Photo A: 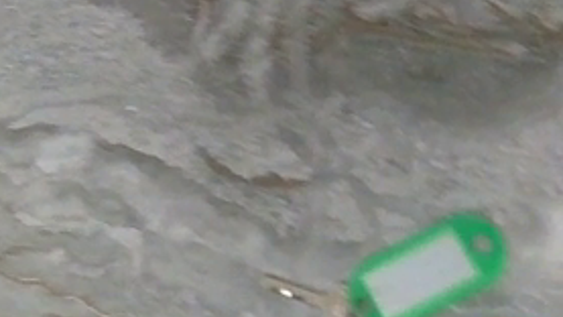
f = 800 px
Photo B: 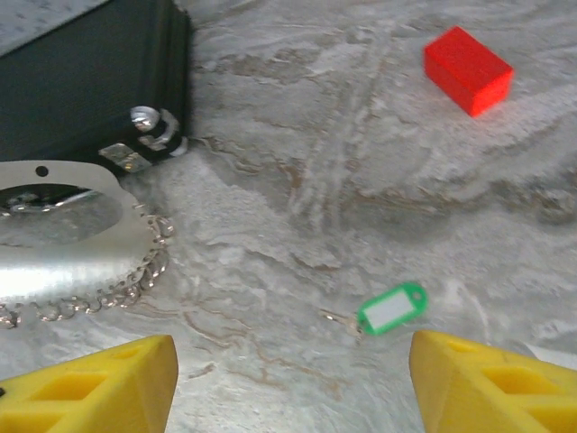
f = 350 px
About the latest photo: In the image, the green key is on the right.
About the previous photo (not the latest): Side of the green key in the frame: right.
